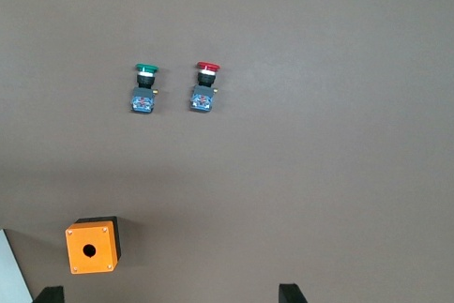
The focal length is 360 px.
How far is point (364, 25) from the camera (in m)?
0.60
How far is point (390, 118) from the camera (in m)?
0.62
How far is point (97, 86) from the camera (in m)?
0.63
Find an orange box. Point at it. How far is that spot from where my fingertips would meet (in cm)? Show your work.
Where the fingertips would meet: at (172, 291), depth ≈ 16.4 cm
Orange box: at (93, 237), depth ≈ 59.7 cm
Forward = object depth - fingertip depth = 59.7 - 16.4 = 43.3 cm
Right of the fingertips ≈ -15.9 cm
Down from the fingertips ≈ 7.0 cm
Distance = √(forward² + right² + down²) = √(43.3² + (-15.9)² + 7.0²) = 46.7 cm
